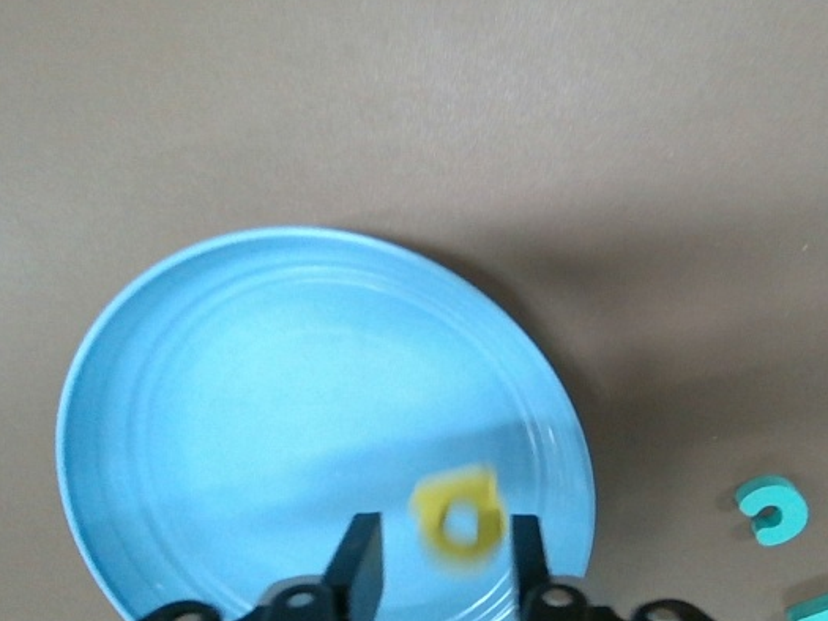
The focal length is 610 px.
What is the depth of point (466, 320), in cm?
21.2
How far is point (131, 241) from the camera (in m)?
0.230
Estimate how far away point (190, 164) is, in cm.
22.0
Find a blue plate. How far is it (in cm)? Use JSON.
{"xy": [273, 385], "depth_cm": 23.2}
